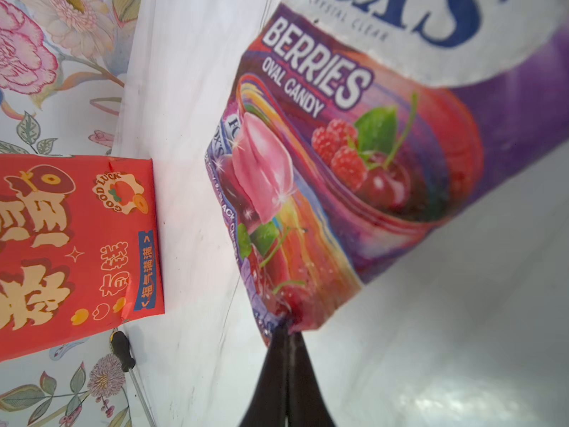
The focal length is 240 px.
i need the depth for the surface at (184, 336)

It's roughly 29.6 cm from the lens.

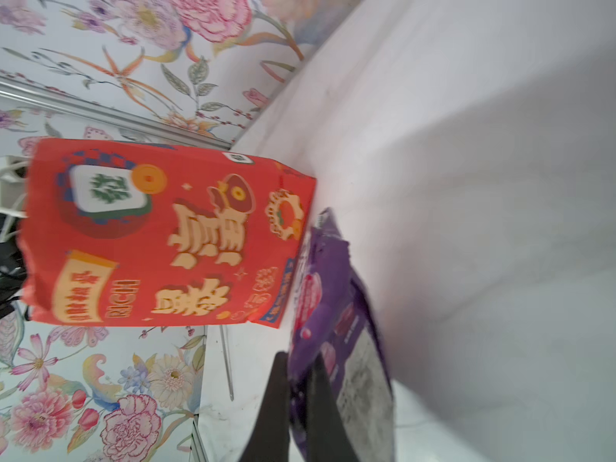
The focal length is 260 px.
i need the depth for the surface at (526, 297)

It's roughly 15.0 cm from the lens.

